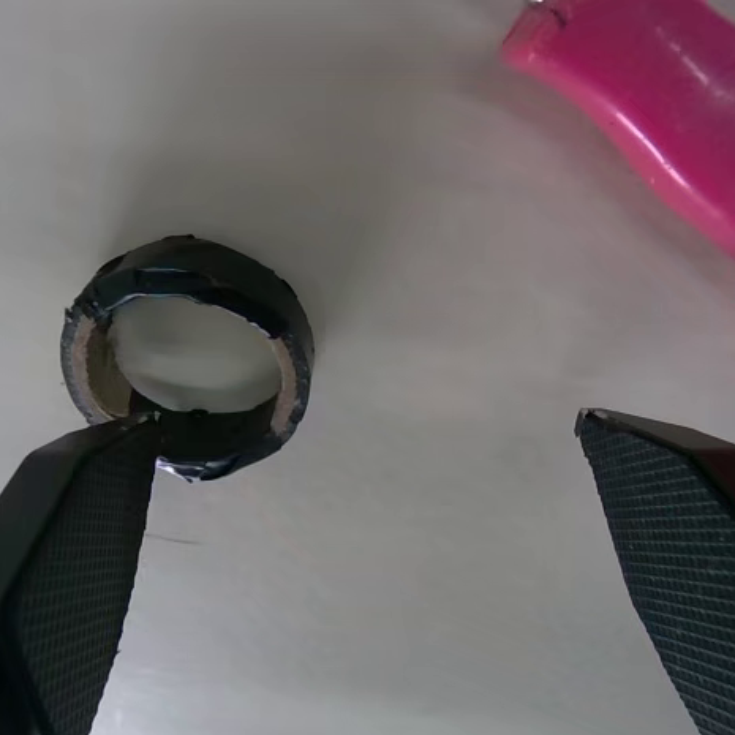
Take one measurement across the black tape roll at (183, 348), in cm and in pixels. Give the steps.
Actual span ≈ 3.8 cm
Edges: (87, 288), (299, 420)
Span in the image = sqrt((299 - 87)^2 + (420 - 288)^2) = 250 px
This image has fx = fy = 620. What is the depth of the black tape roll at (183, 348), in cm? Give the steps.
Depth = focal length * actual span / span in the image = 620 * 3.8 / 250 = 9.4 cm
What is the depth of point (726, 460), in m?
0.071
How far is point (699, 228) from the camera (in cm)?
8.7
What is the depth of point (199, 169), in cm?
9.3
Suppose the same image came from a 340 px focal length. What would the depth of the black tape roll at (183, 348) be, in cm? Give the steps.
Depth = focal length * actual span / span in the image = 340 * 3.8 / 250 = 5.2 cm
